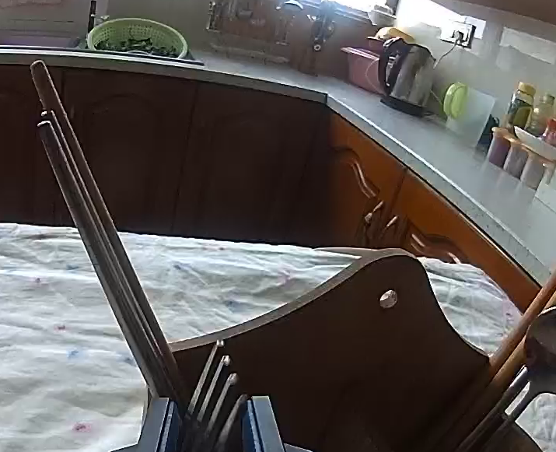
Out of the spot at pixel [267, 138] and the spot at pixel [468, 402], the one further from the camera is the spot at pixel [267, 138].
The Euclidean distance from the spot at pixel [13, 235] to the spot at pixel [208, 126] measures 91 cm.
Between the spot at pixel [208, 126] and the spot at pixel [514, 194], the one lying at greater depth is the spot at pixel [208, 126].
In this photo, of the spot at pixel [166, 164] and the spot at pixel [13, 235], the more distant one is the spot at pixel [166, 164].
